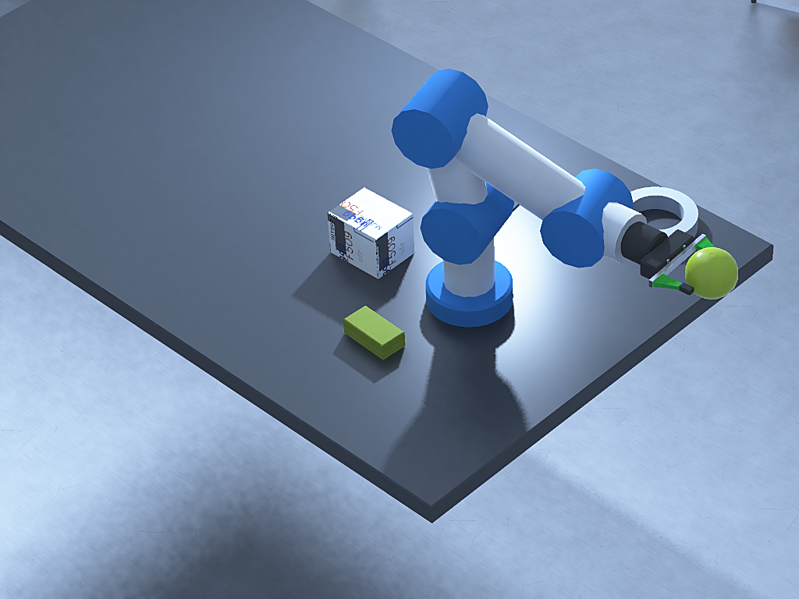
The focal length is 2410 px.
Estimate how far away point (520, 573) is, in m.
3.656
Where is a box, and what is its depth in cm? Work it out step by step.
Position in the image: (371, 232)
Edge pixels: (332, 210), (411, 255)
Apparent span = √((411 - 332)² + (255 - 210)²) = 91 px
True span ≈ 12.4 cm
Depth = focal length · true span / apparent span = 2410 · 12.4 / 91 = 328.4 cm
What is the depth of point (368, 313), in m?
3.159
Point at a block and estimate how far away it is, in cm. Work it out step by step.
Position in the image: (374, 332)
Edge pixels: (350, 315), (399, 350)
Apparent span = √((399 - 350)² + (350 - 315)²) = 60 px
True span ≈ 8.1 cm
Depth = focal length · true span / apparent span = 2410 · 8.1 / 60 = 325.4 cm
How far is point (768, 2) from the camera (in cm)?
478.9
